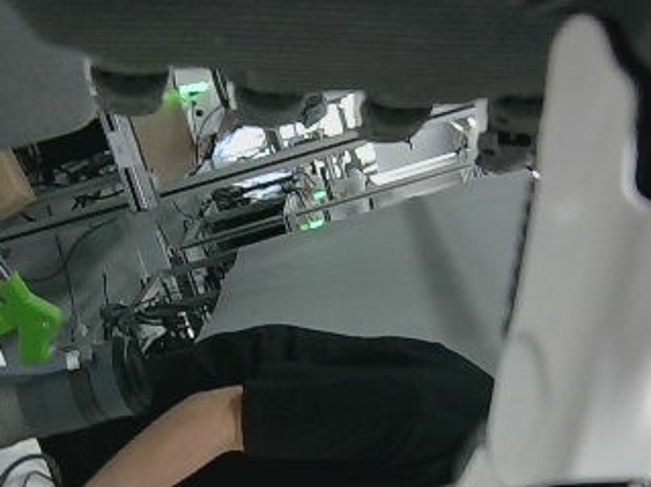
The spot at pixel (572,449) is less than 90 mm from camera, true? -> no
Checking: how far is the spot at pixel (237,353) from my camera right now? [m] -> 1.301 m
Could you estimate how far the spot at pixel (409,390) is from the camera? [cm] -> 117.9 cm
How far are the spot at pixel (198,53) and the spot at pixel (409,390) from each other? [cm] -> 110.2 cm
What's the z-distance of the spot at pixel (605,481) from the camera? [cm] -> 21.9 cm
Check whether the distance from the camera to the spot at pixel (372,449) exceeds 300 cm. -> no
